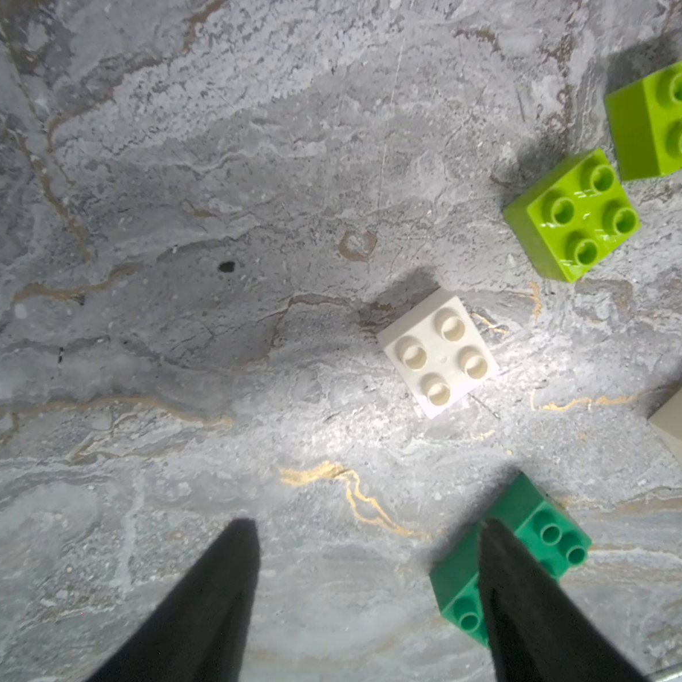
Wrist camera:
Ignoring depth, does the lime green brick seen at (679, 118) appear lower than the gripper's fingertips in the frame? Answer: no
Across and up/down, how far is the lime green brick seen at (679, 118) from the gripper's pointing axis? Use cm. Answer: right 10.5 / up 8.9
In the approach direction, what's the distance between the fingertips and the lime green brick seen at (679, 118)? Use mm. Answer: 84
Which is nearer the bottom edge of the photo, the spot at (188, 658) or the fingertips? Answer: the spot at (188, 658)
